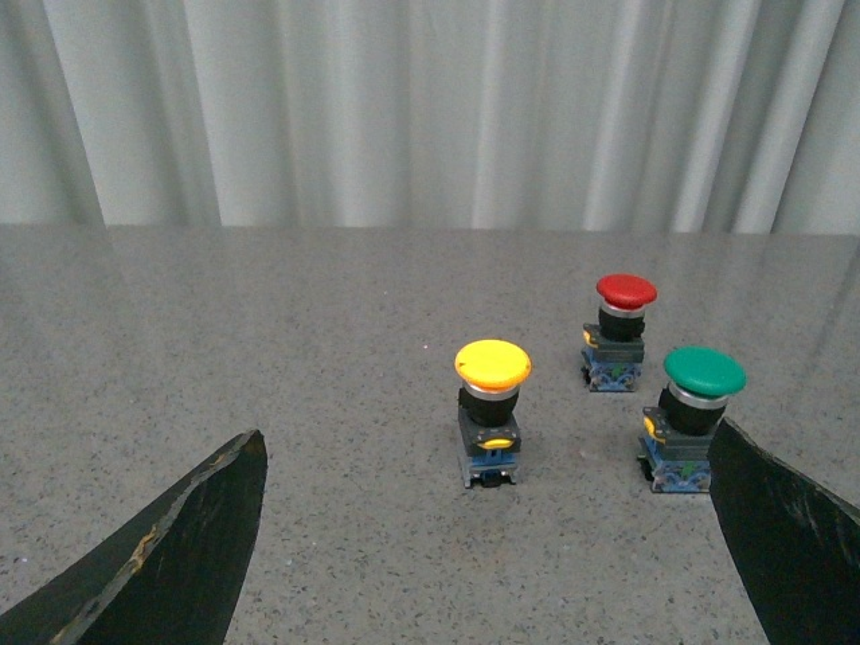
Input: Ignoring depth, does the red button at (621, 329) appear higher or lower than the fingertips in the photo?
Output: The red button at (621, 329) is higher in the photo.
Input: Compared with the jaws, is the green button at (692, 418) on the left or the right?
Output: I'm going with right.
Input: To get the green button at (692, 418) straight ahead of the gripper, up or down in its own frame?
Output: You'd move down.
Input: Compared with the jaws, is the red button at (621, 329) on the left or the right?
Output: I'm going with right.
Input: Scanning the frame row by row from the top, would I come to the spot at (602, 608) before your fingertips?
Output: No.
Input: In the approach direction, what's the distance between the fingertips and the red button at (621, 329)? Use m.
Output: 0.231 metres more.
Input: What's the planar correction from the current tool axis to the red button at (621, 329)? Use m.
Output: It's 0.119 metres to the right and 0.108 metres down.
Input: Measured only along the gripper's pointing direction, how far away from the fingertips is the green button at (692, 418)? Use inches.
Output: 5.4 inches along the approach axis.
